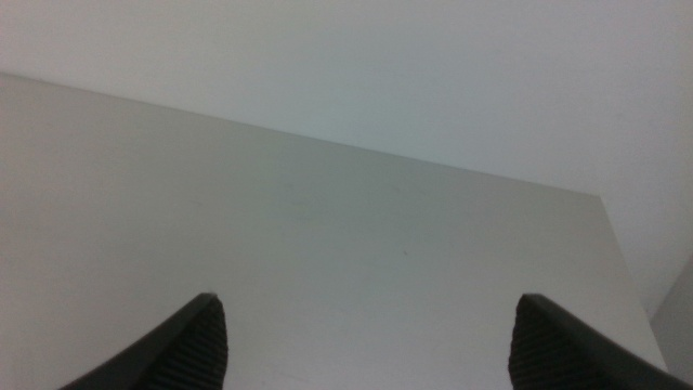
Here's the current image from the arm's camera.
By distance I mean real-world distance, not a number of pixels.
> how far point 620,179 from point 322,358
18.5 inches
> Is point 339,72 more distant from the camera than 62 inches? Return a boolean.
False
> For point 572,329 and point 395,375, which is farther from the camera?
Point 395,375
